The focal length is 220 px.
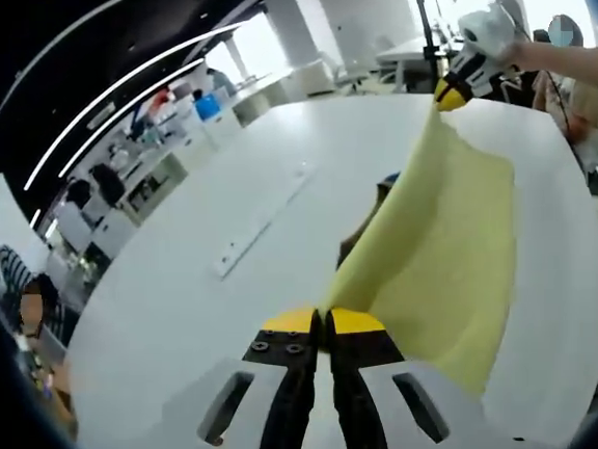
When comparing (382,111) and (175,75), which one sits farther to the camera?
(175,75)

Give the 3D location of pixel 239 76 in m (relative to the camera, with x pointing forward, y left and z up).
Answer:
(4.595, 1.639, 3.756)

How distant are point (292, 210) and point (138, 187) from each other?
14.999 ft

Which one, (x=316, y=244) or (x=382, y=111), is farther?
(x=382, y=111)

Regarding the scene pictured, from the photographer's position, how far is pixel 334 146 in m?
0.478

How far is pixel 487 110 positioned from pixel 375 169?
40.2 cm

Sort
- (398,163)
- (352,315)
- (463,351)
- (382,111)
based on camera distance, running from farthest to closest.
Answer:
(382,111)
(398,163)
(463,351)
(352,315)

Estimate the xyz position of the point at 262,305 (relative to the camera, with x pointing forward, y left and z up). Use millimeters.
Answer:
(275, 50, -106)

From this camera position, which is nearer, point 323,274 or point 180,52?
point 323,274

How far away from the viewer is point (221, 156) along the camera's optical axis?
2.477 ft

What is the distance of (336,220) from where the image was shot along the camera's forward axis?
1.057 ft

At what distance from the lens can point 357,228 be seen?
0.296 metres

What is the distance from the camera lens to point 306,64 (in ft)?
8.314

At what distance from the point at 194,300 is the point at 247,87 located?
11.279ft

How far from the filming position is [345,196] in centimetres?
35.1

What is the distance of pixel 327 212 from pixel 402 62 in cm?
197.9

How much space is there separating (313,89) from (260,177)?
2.898 metres

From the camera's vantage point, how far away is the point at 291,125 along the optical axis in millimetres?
692

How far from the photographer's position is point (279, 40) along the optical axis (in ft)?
10.260

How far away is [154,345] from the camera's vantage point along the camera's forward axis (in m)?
0.292

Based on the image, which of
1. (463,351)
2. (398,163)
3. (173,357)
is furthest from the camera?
(398,163)

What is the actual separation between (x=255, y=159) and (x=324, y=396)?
0.576 metres

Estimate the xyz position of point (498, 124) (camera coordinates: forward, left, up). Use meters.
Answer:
(0.308, -0.456, 0.231)
